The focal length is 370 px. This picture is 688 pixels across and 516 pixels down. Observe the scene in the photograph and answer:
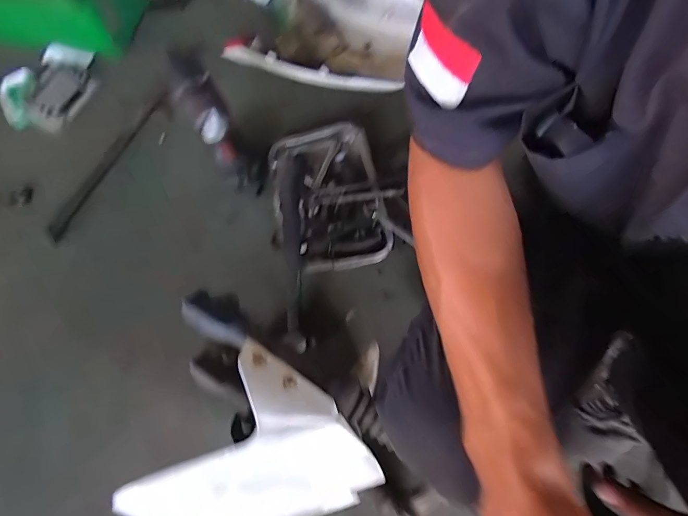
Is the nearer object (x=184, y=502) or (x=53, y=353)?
(x=184, y=502)

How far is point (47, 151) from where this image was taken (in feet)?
3.56

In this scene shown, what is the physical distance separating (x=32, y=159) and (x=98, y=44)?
383mm

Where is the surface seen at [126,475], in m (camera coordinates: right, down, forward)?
(-0.406, 0.406, 0.696)

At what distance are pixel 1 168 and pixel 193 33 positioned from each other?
67.0 centimetres

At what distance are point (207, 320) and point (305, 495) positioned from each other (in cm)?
25.3

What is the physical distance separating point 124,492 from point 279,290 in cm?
42.4

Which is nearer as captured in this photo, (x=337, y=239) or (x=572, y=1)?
(x=572, y=1)

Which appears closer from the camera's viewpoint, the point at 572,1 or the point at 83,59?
the point at 572,1

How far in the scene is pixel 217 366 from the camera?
2.120 ft

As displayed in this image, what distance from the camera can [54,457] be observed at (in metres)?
0.66

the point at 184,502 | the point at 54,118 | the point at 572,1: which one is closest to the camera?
the point at 572,1

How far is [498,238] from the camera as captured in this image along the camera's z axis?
0.26m

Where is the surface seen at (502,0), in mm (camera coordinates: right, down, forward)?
(86, -140, 202)

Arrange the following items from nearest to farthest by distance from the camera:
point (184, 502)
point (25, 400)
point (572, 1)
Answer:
point (572, 1), point (184, 502), point (25, 400)

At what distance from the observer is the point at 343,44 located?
0.89m

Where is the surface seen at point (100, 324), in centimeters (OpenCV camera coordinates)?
(-45.5, 12.4, 69.7)

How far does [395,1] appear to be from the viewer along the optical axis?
2.998ft

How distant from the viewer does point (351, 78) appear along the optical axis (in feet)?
2.49

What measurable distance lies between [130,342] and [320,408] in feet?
1.56

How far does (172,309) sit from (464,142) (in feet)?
2.18

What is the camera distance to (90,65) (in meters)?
0.90

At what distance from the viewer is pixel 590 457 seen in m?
0.56
